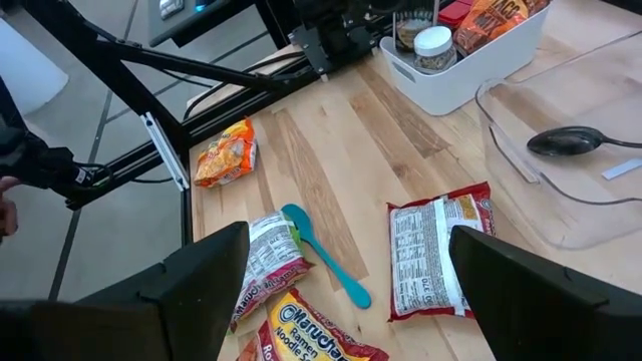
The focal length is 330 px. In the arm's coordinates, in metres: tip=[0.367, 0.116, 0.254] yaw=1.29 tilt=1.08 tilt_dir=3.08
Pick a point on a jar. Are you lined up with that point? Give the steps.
Jar: at (435, 53)
Where the gripper would land if lowered straight down: below the picture
Offset right in the picture ~ 0.078 m
Offset up in the picture ~ 0.326 m
Picture right, in the arm's axes = (cos(yaw), sin(yaw)) = (cos(1.29), sin(1.29)) = (0.277, 0.961)
Picture up, in the arm's axes = (-sin(yaw), cos(yaw)) = (-0.961, 0.277)
Move = offset right * picture right + offset up * picture up = 0.078 * (0.277, 0.961) + 0.326 * (-0.961, 0.277) = (-0.292, 0.165) m
Goal = tip + move = (0.367, 0.116) + (-0.292, 0.165) = (0.075, 0.281) m
Length of the move = sqrt((-0.292)**2 + 0.165**2) = 0.335 m
Lined up (within 0.02 m)? 0.335 >= 0.02, so no
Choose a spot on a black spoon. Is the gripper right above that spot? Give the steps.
Black spoon: at (567, 140)
Where the gripper would land if lowered straight down: below the picture
Offset right in the picture ~ 0.188 m
Offset up in the picture ~ 0.213 m
Picture right, in the arm's axes = (cos(yaw), sin(yaw)) = (cos(1.29), sin(1.29)) = (0.277, 0.961)
Picture up, in the arm's axes = (-sin(yaw), cos(yaw)) = (-0.961, 0.277)
Move = offset right * picture right + offset up * picture up = 0.188 * (0.277, 0.961) + 0.213 * (-0.961, 0.277) = (-0.153, 0.240) m
Goal = tip + move = (0.367, 0.116) + (-0.153, 0.240) = (0.214, 0.356) m
Length of the move = sqrt((-0.153)**2 + 0.240**2) = 0.285 m
Lined up (within 0.02 m)? 0.285 >= 0.02, so no
